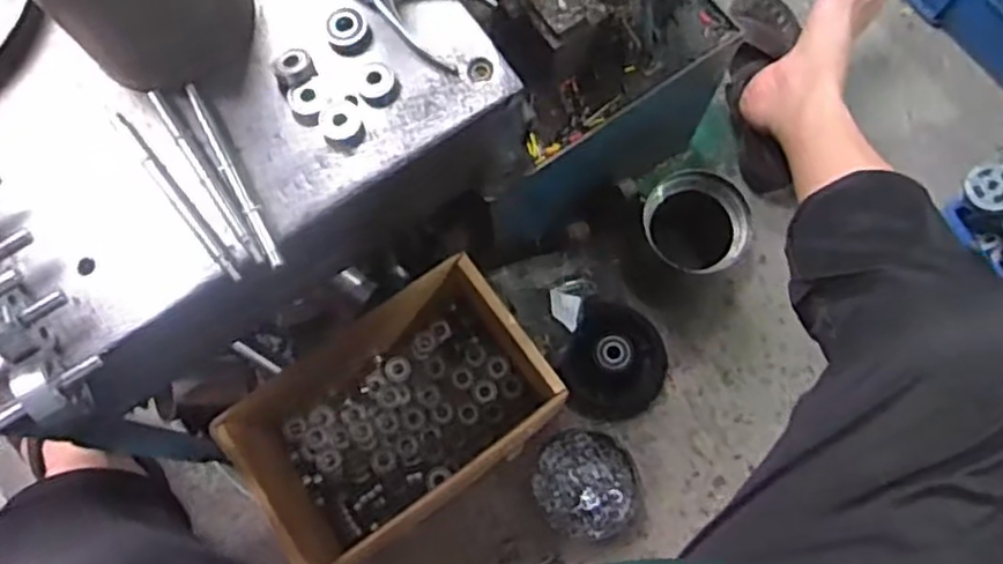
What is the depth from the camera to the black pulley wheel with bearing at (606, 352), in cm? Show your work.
Opposite edges: (610, 301), (610, 421)
Physical span parallel to the image plane ≈ 14.7 cm
Apparent span = 421 - 301 = 120 px
Focal length ≈ 780 px
Distance from the camera = focal length · physical span / apparent span = 780 · 14.7 / 120 = 95.5 cm
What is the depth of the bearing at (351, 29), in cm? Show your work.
Opposite edges: (348, 7), (348, 56)
Physical span parallel to the image plane ≈ 3.8 cm
Apparent span = 56 - 7 = 49 px
Distance from the camera = focal length · physical span / apparent span = 780 · 3.8 / 49 = 60.5 cm
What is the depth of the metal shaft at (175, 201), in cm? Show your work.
Opposite edges: (114, 114), (240, 280)
Physical span parallel to the image plane ≈ 15.2 cm
Apparent span = √((240 - 114)² + (280 - 114)²) = 208 px
Distance from the camera = focal length · physical span / apparent span = 780 · 15.2 / 208 = 57.0 cm
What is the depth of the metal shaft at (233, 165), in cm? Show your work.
Opposite edges: (187, 84), (278, 266)
Physical span parallel to the image plane ≈ 14.9 cm
Apparent span = √((278 - 187)² + (266 - 84)²) = 203 px
Distance from the camera = focal length · physical span / apparent span = 780 · 14.9 / 203 = 57.3 cm
